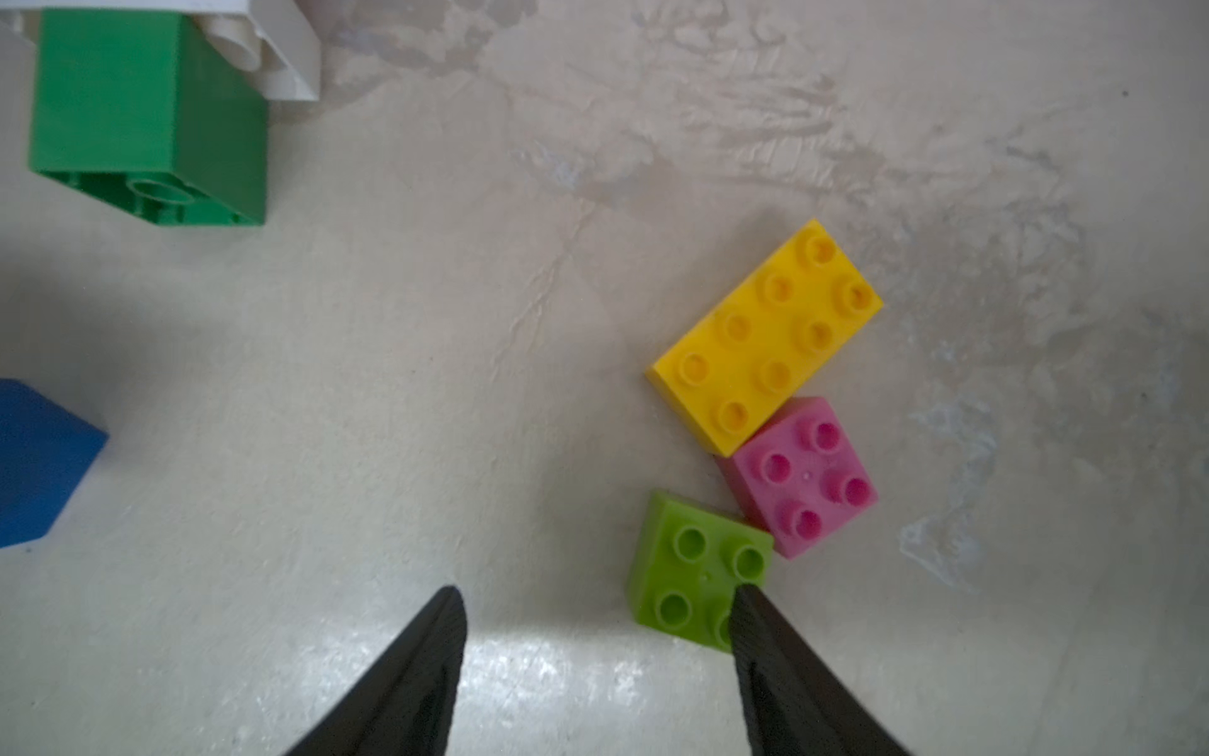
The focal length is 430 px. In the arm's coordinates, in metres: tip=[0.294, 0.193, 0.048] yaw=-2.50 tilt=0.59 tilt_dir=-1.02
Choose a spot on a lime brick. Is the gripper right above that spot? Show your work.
Lime brick: at (703, 552)
Going straight down, the gripper lands at: (592, 563)
Offset right in the image ~ 0.029 m
Offset up in the image ~ 0.008 m
Image right, in the arm's axes = (cos(yaw), sin(yaw)) = (cos(-2.50), sin(-2.50)) = (-0.801, -0.598)
Image up, in the arm's axes = (-sin(yaw), cos(yaw)) = (0.598, -0.801)
Move = offset right * image right + offset up * image up = 0.029 * (-0.801, -0.598) + 0.008 * (0.598, -0.801) = (-0.018, -0.024) m
Goal = tip + move = (0.294, 0.193) + (-0.018, -0.024) = (0.276, 0.169) m
Distance to move = sqrt((-0.018)**2 + (-0.024)**2) = 0.030 m
Lined up (within 0.02 m)? 0.030 >= 0.02, so no
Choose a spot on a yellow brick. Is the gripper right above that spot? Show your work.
Yellow brick: at (753, 350)
Going straight down, the gripper lands at: (592, 563)
Offset right in the image ~ 0.045 m
Offset up in the image ~ 0.061 m
Image right, in the arm's axes = (cos(yaw), sin(yaw)) = (cos(-2.50), sin(-2.50)) = (-0.801, -0.598)
Image up, in the arm's axes = (-sin(yaw), cos(yaw)) = (0.598, -0.801)
Move = offset right * image right + offset up * image up = 0.045 * (-0.801, -0.598) + 0.061 * (0.598, -0.801) = (0.000, -0.076) m
Goal = tip + move = (0.294, 0.193) + (0.000, -0.076) = (0.294, 0.117) m
Distance to move = sqrt(0.000**2 + (-0.076)**2) = 0.076 m
Lined up (within 0.02 m)? 0.076 >= 0.02, so no
